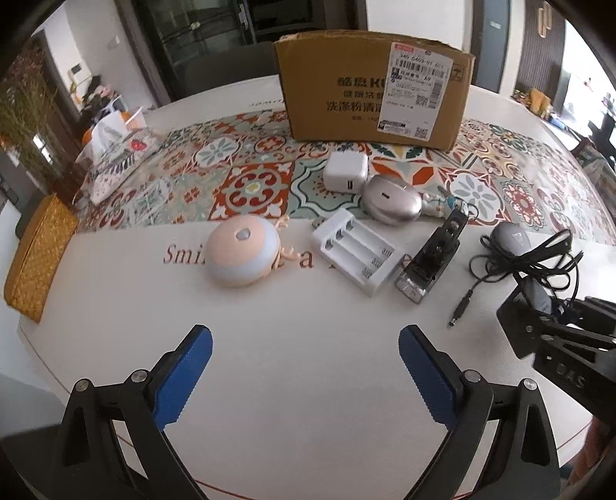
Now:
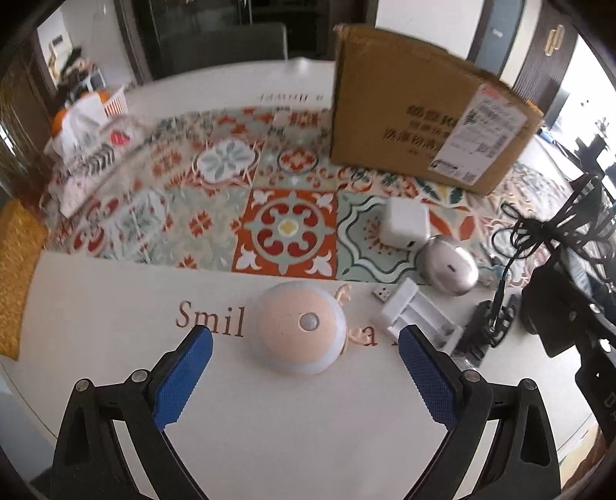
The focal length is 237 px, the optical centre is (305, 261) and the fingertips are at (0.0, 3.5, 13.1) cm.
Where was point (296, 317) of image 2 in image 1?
[234, 232]
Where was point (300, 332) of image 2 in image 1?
[235, 242]
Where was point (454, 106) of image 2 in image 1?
[377, 68]
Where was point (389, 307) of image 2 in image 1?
[319, 229]
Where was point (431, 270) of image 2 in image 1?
[371, 204]
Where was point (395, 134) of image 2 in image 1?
[335, 105]
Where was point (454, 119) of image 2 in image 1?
[381, 79]
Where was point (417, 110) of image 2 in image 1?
[346, 80]
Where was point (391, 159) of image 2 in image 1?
[341, 128]
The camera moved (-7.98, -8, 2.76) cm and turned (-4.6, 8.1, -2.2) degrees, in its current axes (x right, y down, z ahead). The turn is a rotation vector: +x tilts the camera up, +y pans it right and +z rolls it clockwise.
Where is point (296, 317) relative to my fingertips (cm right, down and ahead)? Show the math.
Match in image 1: (234, 232)
Lens distortion: small
Without the rotation = (234, 232) rotated by (4.6, -8.1, 2.2) degrees = (196, 207)
Shift in y = 207 - 317 = -110 px
Pixels from centre = 207 - 261 = -54 px
Depth = (focal length * move down - pixels from centre * move ahead) / shift = (237 * (-8) - (-54) * 2.76) / (-110) = (-1896 - (-149.04)) / (-110) = -1746.96 / (-110) = 15.9 cm
Right of the camera = (x - centre x) * depth / focal length = (296 - 305) * 15.9 / 237 = -0.6 cm
Down from the camera = (y - centre y) * depth / focal length = (317 - 261) * 15.9 / 237 = 3.8 cm
Offset = (right, down, depth) - fingertips = (-0.6, 3.8, 15.9) - (0.0, 3.5, 13.1) = (-0.6, 0.3, 2.8) cm
Would the fingertips close on that exact spot? no
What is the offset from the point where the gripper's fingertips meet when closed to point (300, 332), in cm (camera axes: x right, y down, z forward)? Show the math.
Match in image 1: (235, 242)
Lens distortion: small
Without the rotation = (235, 242) rotated by (4.6, -8.1, 2.2) degrees = (197, 218)
Shift in y = 218 - 332 = -114 px
Pixels from centre = 218 - 261 = -43 px
Depth = (focal length * move down - pixels from centre * move ahead) / shift = (237 * (-8) - (-43) * 2.76) / (-114) = (-1896 - (-118.68)) / (-114) = -1777.32 / (-114) = 15.6 cm
Right of the camera = (x - centre x) * depth / focal length = (300 - 305) * 15.6 / 237 = -0.3 cm
Down from the camera = (y - centre y) * depth / focal length = (332 - 261) * 15.6 / 237 = 4.7 cm
Offset = (right, down, depth) - fingertips = (-0.3, 4.7, 15.6) - (0.0, 3.5, 13.1) = (-0.3, 1.2, 2.5) cm
Would the fingertips close on that exact spot? no
